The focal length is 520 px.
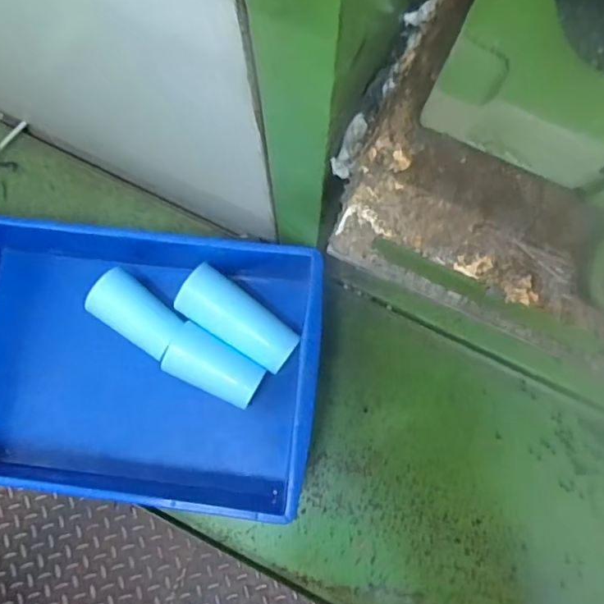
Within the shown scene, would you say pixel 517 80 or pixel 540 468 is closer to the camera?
pixel 517 80

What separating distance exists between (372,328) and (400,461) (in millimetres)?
158

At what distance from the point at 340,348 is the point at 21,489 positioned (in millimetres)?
737

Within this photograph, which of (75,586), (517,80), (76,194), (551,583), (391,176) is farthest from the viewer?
(75,586)

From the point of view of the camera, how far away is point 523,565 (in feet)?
1.885

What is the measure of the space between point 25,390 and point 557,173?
592mm

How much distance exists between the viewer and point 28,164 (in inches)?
25.52

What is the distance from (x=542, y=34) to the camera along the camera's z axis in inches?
11.34

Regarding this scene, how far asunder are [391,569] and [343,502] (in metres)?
0.092

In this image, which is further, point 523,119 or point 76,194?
point 76,194

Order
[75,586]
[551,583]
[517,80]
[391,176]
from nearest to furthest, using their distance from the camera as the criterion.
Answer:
1. [517,80]
2. [391,176]
3. [551,583]
4. [75,586]

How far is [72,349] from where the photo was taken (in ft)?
2.147

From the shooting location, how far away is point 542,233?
0.323 metres

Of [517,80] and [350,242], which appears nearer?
[517,80]

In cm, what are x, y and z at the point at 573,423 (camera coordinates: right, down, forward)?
(31.0, 14.2, 60.5)

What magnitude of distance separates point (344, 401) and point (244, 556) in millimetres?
214

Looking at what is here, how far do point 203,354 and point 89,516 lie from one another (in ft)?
2.047

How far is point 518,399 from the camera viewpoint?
2.002 feet

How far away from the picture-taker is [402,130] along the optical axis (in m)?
0.330

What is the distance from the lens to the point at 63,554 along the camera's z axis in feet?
3.082

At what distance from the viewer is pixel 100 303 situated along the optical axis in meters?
0.556

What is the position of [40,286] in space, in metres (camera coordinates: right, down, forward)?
(-0.329, -0.018, 0.637)

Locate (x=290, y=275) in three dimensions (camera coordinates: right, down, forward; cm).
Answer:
(-1.2, -2.6, 54.1)
